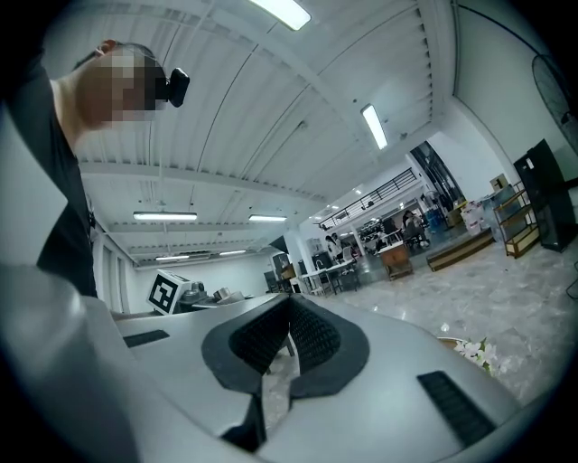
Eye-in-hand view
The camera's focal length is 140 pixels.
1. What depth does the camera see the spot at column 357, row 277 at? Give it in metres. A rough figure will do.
3.7m
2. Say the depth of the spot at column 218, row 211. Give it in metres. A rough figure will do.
3.2m
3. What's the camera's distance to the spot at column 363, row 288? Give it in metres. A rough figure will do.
3.2m
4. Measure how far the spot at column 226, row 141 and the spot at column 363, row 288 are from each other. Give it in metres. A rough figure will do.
4.3m
